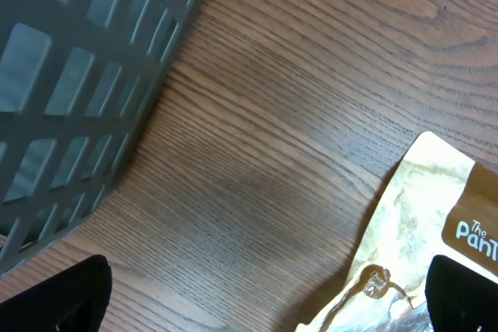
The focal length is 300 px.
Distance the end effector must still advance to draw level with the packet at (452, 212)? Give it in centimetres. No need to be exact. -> I'd say 10 centimetres.
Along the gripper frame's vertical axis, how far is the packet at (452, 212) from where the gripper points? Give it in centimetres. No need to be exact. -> You'd move 4 centimetres down.
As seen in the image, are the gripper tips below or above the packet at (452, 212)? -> In the image, the gripper tips are below the packet at (452, 212).
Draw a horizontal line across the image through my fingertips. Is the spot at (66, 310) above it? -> No.
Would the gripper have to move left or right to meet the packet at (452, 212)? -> Pretty sure it's right.
